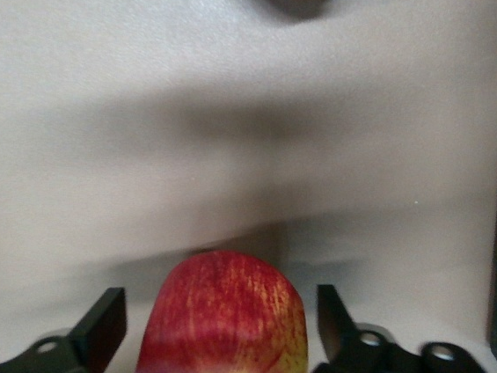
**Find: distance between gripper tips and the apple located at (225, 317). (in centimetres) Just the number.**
4.8

